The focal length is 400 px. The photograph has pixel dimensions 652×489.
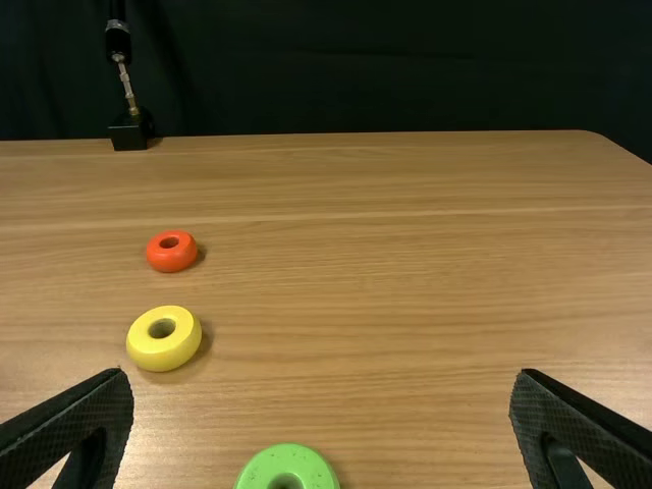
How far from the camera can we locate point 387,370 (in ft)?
0.871

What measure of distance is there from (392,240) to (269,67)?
1.322 ft

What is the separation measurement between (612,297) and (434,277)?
14.3 centimetres

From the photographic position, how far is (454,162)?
51.6cm

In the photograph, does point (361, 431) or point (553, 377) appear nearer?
point (361, 431)

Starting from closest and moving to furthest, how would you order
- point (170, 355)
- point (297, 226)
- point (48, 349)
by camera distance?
point (170, 355) → point (48, 349) → point (297, 226)

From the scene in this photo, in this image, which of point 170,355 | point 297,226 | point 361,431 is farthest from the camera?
point 297,226

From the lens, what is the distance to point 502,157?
20.89 inches

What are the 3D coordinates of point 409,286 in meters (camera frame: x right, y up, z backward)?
(0.075, -0.034, -0.331)

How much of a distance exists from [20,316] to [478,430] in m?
0.339

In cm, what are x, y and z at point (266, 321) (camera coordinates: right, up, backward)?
(-4.0, -5.7, -30.1)

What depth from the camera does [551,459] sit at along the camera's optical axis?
3.15 inches

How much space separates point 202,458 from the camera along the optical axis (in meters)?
0.219

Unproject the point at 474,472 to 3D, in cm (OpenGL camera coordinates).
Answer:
(8.4, -12.3, -21.3)

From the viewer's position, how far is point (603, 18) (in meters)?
0.563

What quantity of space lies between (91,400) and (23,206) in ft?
1.512

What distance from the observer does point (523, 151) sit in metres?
0.546

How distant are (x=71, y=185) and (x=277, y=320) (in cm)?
34.1

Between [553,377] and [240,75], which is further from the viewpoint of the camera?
[240,75]

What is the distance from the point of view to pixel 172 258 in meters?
0.336

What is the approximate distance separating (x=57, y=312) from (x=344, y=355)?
228 mm

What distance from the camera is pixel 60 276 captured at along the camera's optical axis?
1.123 feet

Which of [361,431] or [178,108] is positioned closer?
[361,431]
